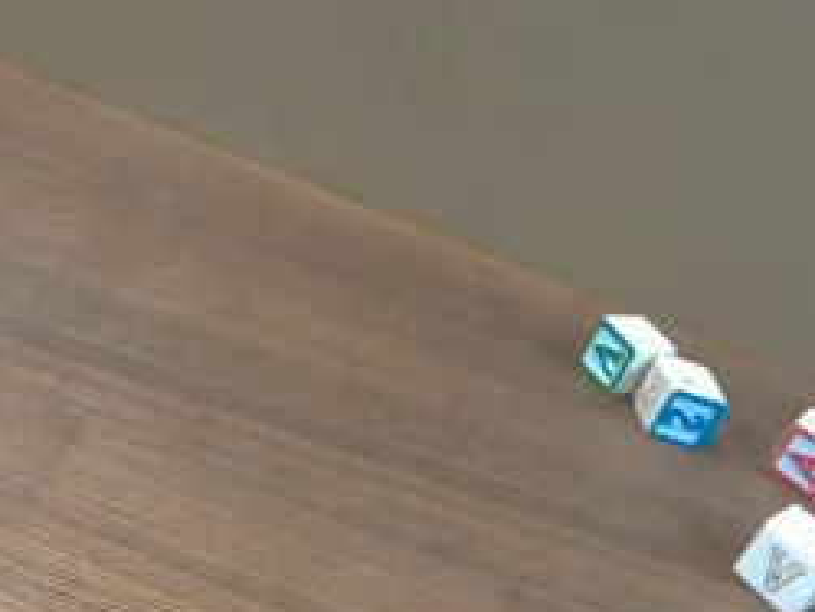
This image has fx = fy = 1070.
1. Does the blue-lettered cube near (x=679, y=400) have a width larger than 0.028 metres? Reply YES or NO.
YES
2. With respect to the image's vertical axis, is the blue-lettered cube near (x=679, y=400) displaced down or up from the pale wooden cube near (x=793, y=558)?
Up
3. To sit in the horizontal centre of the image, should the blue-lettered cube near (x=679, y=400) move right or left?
Left
